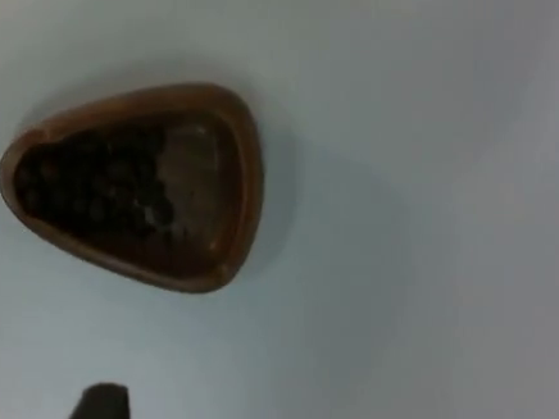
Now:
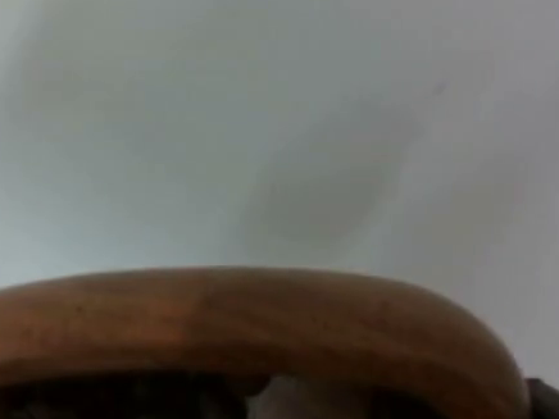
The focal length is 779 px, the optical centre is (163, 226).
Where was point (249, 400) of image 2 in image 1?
on the gripper
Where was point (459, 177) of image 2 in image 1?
[387, 33]
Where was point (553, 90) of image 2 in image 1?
out of view
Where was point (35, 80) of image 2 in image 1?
out of view
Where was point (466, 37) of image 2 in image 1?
out of view
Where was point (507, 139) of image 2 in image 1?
[418, 6]
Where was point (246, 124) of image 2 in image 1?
out of view
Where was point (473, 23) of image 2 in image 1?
out of view
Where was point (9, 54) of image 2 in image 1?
out of view
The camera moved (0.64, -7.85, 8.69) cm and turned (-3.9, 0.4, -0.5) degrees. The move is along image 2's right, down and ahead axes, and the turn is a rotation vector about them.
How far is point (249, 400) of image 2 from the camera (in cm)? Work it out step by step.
Same point in image 1: it moves with the camera, so can't triangulate
Estimated depth ≈ 10.9 cm
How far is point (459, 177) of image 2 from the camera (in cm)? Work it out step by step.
Same point in image 1: (387, 33)
Lens distortion: small
Corrected for the turn = (387, 33) rotated by (3.9, -0.4, 0.5) degrees = (387, -22)
Parallax in y = -22 - 177 = -199 px
Pixels from centre = -22 - 226 = -248 px
Depth = (focal length * move down - pixels from centre * move ahead) / parallax = (779 * (-7.85) - (-248) * 8.69) / (-199) = (-6115.15 - (-2155.12)) / (-199) = -3960.03 / (-199) = 19.9 cm
